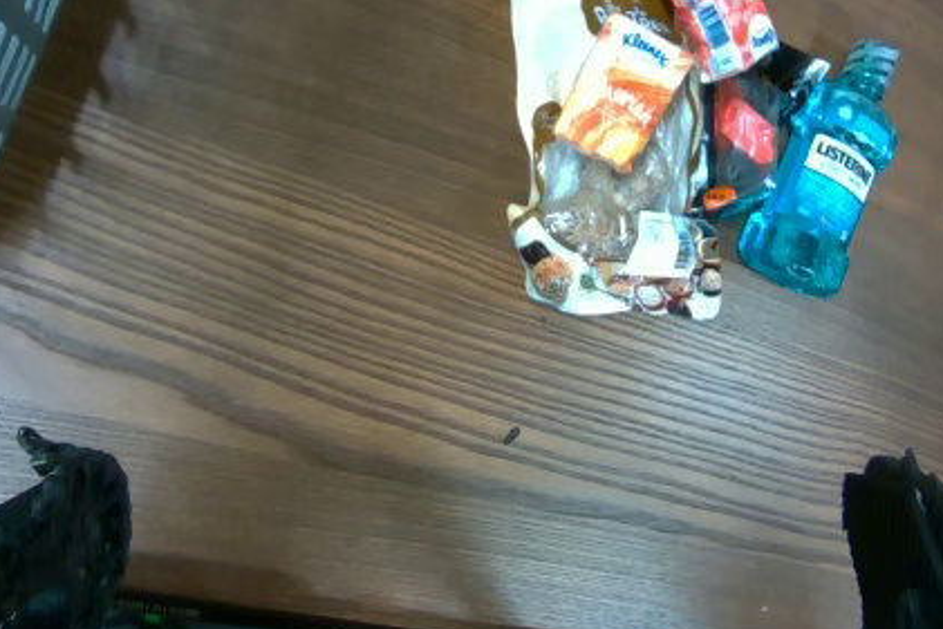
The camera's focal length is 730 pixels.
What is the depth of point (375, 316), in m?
0.413
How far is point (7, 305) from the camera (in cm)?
35.4
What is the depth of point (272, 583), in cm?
40.0
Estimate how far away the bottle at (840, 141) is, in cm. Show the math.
True span ≈ 17.8 cm
Edge pixels: (782, 283), (881, 42)
Span in the image = √((881 − 782)² + (283 − 42)²) = 261 px
Distance from the camera = focal length × true span / span in the image = 730 × 17.8 / 261 = 49.8 cm
